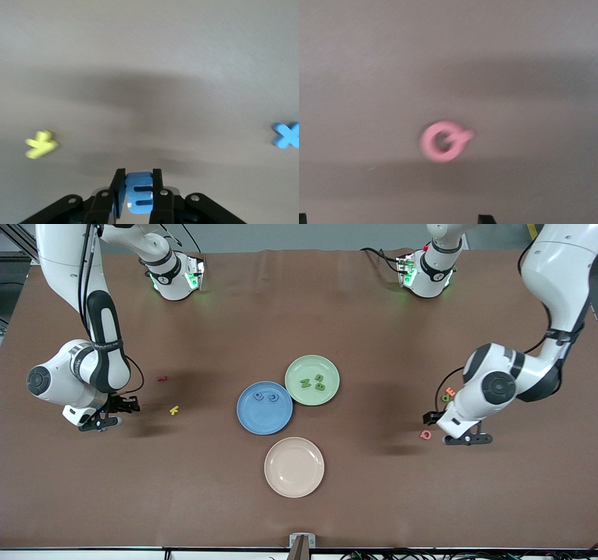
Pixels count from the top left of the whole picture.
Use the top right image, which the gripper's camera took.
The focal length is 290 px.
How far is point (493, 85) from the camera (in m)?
0.23
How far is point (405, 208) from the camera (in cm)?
25.7
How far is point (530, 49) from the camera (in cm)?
22.1
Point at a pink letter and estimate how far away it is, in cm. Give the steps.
Pixel: (443, 142)
Edge pixels: (423, 131), (462, 150)
Apparent size = √((462 - 423)² + (150 - 131)²) = 43 px
Real size ≈ 3.5 cm
Depth = focal length · real size / apparent size = 290 · 3.5 / 43 = 23.6 cm
